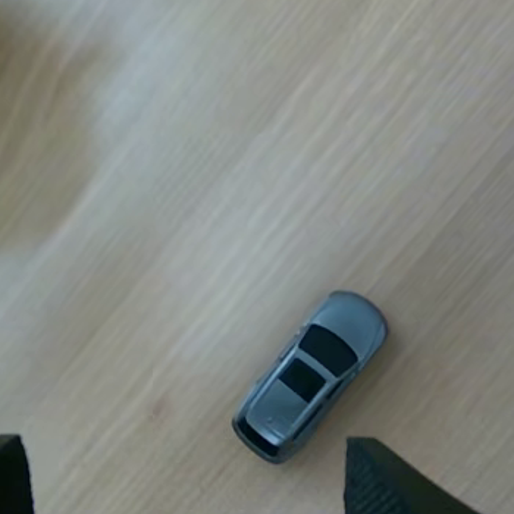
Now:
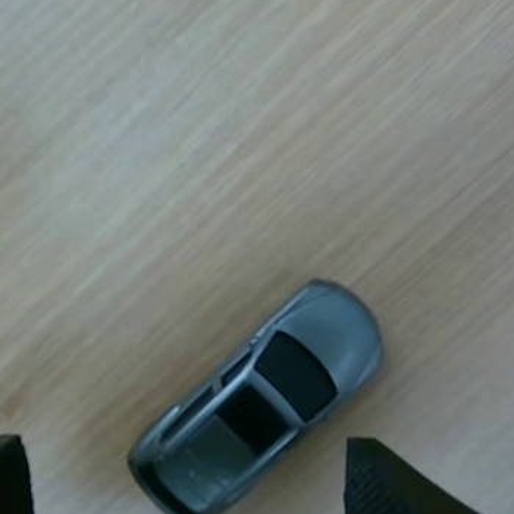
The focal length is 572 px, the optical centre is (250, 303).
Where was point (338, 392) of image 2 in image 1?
[358, 357]
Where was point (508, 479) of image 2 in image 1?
[507, 413]
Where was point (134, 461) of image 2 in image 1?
[235, 422]
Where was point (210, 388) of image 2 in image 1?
[275, 366]
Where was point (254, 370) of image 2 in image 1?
[299, 348]
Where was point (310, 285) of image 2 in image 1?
[331, 294]
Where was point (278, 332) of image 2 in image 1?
[312, 325]
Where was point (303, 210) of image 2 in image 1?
[325, 253]
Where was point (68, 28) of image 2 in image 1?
[170, 175]
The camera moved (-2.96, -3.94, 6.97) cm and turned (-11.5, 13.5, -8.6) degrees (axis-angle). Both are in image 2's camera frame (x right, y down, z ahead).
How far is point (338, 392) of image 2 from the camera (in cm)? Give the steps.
Same point in image 1: (358, 357)
Lens distortion: small
Corrected for the turn = (358, 357) rotated by (11.5, -13.5, 8.6) degrees = (221, 247)
Parallax in y = 247 - 392 = -145 px
Pixels from centre = 247 - 303 = -56 px
Depth = (focal length * move down - pixels from centre * move ahead) / parallax = (572 * (-3.94) - (-56) * 6.97) / (-145) = (-2253.68 - (-390.32)) / (-145) = -1863.36 / (-145) = 12.9 cm
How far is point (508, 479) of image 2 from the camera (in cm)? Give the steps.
Same point in image 1: (507, 413)
Lens distortion: small
Corrected for the turn = (507, 413) rotated by (11.5, -13.5, 8.6) degrees = (345, 317)
Parallax in x = 345 - 508 = -163 px
Pixels from centre = 345 - 250 = 95 px
Depth = (focal length * move right - pixels from centre * move ahead) / parallax = (572 * (-2.96) - 95 * 6.97) / (-163) = (-1693.12 - 662.15) / (-163) = -2355.27 / (-163) = 14.4 cm
